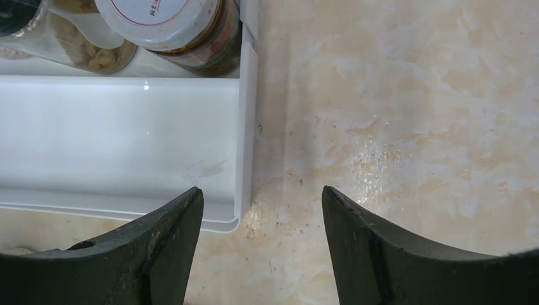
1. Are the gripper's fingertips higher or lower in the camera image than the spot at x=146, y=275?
higher
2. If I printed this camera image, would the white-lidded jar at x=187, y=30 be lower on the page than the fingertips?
no
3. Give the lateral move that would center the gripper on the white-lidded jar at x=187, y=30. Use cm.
left 3.5
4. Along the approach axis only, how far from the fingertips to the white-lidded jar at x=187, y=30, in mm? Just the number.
50
